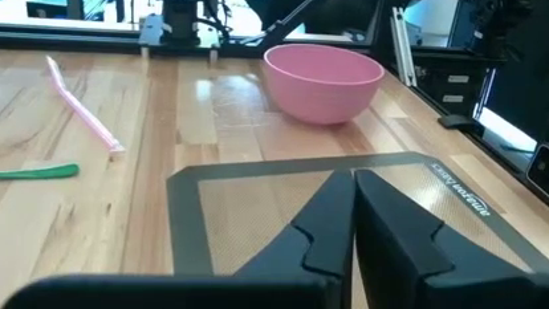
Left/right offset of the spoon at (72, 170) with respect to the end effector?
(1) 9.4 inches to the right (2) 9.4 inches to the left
2
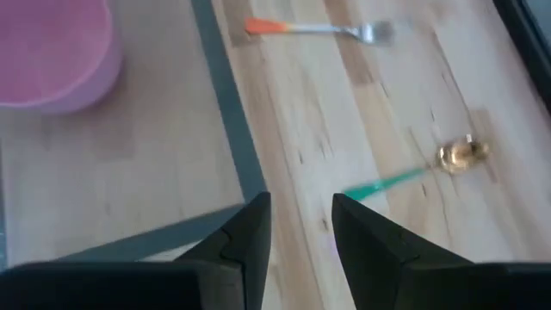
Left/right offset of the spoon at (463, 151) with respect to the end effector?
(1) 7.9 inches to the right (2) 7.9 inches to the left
1
